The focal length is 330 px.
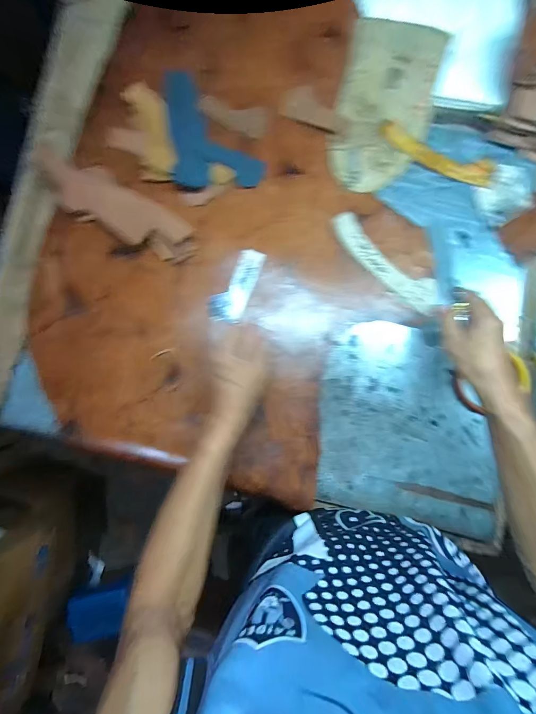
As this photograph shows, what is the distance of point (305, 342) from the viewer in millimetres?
520

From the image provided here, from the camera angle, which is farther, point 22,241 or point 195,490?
point 22,241

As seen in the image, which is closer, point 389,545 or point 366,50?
point 389,545

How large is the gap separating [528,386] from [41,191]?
82.7 centimetres

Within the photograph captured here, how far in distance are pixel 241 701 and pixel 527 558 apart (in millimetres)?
322

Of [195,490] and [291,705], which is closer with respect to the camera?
[291,705]

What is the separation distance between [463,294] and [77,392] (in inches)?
23.01

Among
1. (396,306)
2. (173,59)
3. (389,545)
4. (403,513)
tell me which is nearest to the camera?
(389,545)

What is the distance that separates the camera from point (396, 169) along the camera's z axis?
526 millimetres

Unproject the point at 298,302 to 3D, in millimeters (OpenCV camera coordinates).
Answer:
(49, -88, 526)

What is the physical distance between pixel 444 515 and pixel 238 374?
35.7 cm

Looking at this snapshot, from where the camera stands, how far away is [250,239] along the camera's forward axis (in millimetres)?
545

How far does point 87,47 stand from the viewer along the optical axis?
21.63 inches

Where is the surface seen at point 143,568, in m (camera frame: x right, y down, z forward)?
(-0.132, 0.225, 0.350)

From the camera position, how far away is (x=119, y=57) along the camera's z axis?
22.15 inches

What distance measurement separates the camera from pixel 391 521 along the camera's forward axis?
0.42 m

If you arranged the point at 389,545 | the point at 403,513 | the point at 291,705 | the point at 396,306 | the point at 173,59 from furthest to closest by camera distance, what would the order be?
the point at 173,59 → the point at 396,306 → the point at 403,513 → the point at 389,545 → the point at 291,705

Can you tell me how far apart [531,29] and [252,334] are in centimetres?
59.4

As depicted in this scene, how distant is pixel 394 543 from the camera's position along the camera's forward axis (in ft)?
1.22

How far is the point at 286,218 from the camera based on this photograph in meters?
0.54

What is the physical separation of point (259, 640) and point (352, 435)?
307 mm

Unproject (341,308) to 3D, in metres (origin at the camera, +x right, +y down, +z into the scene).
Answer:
(0.116, -0.076, 0.522)

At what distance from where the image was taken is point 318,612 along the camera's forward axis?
10.91 inches
